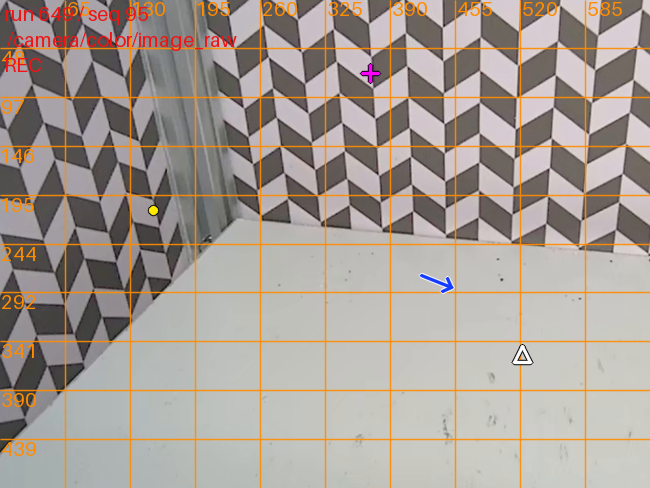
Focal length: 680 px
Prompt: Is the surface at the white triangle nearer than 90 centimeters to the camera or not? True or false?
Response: True

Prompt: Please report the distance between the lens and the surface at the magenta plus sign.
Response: Around 49.6 centimeters

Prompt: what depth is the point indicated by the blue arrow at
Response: Around 41.9 centimeters

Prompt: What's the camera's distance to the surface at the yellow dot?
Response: Around 52.1 centimeters

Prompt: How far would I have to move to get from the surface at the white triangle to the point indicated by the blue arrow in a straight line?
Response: Around 7.4 centimeters

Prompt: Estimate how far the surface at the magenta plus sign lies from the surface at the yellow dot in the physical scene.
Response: Around 18.4 centimeters

